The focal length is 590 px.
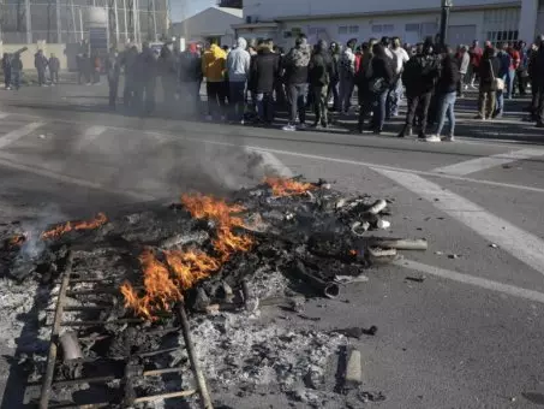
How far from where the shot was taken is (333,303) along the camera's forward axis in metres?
4.39

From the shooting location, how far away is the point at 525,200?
7.23 m

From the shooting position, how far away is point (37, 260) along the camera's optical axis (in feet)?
16.0

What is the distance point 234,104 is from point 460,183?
7.30 m

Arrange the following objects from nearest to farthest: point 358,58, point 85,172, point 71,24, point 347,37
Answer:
point 85,172 < point 358,58 < point 347,37 < point 71,24

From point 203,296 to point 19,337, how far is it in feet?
4.11

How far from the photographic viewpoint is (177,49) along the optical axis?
1515 centimetres

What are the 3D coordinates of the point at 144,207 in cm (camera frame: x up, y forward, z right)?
(-3, 631, -137)

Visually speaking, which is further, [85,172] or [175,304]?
[85,172]

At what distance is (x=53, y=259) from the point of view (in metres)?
4.86

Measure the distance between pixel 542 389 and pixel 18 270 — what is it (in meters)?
3.79

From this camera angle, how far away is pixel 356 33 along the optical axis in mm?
35919

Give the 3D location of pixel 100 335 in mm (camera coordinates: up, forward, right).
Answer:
(-837, 3741, -1101)

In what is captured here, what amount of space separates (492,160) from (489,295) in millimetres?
5672

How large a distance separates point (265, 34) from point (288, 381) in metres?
39.3

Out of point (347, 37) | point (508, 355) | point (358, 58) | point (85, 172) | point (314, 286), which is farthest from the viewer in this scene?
point (347, 37)

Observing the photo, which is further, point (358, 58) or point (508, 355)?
point (358, 58)

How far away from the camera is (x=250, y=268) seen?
4.79 metres

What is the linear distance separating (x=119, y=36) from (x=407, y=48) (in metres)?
42.8

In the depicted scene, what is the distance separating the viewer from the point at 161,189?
7544 mm

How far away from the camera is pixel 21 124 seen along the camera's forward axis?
47.4 ft

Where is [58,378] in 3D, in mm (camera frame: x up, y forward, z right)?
(-976, 3258, -1200)

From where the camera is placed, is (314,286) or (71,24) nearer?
(314,286)
